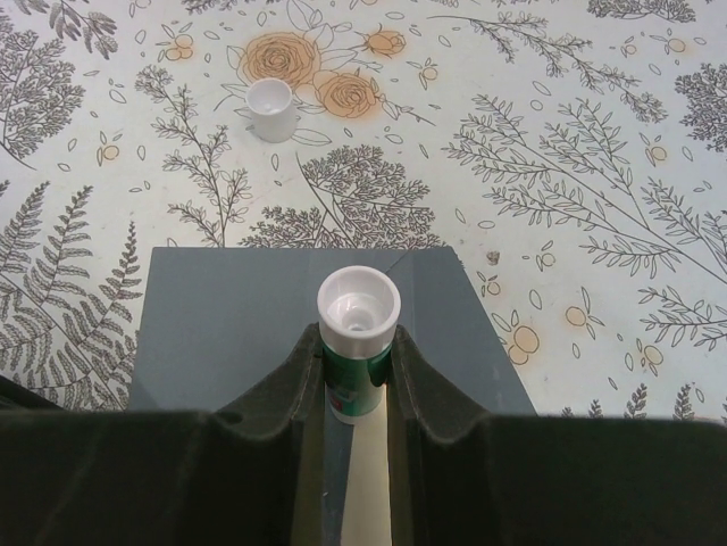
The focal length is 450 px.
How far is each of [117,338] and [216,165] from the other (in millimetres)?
86

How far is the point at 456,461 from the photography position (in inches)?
1.25

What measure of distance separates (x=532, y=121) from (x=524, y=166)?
0.027m

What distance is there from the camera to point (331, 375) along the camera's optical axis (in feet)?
0.328

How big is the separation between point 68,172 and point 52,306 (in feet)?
0.209

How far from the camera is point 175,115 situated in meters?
0.213

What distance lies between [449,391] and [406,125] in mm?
157

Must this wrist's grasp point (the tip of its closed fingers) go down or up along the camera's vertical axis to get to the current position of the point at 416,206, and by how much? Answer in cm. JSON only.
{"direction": "up", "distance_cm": 5.1}

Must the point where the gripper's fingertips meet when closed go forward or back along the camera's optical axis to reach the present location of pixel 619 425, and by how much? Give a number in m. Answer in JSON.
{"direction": "back", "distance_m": 0.116}

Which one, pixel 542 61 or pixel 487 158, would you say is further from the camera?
pixel 542 61

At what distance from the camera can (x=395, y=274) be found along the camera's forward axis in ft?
0.616

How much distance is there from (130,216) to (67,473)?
0.188 m

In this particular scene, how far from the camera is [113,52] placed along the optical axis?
0.739 feet

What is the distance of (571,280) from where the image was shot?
19.0 cm

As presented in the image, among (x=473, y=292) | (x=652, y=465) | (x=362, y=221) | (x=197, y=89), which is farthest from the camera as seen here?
(x=197, y=89)

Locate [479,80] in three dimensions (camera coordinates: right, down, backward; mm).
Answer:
(59, -100, -224)

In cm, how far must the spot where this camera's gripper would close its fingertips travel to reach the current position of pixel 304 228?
6.6

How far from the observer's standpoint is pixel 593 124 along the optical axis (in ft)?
0.712

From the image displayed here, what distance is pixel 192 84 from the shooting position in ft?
0.720

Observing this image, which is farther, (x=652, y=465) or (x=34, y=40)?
(x=34, y=40)

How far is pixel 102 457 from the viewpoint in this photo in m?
0.031

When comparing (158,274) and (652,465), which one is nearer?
(652,465)

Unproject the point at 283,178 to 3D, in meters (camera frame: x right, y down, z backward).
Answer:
(-0.037, -0.045, -0.203)

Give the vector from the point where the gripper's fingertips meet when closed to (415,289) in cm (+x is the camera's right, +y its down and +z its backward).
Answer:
(2.3, -1.4, -3.6)

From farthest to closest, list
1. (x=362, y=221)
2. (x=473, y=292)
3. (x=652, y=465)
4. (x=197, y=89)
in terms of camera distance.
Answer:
(x=197, y=89), (x=362, y=221), (x=473, y=292), (x=652, y=465)

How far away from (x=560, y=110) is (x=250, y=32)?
0.164 meters

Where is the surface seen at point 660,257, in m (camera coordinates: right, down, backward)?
(0.130, -0.009, -0.194)
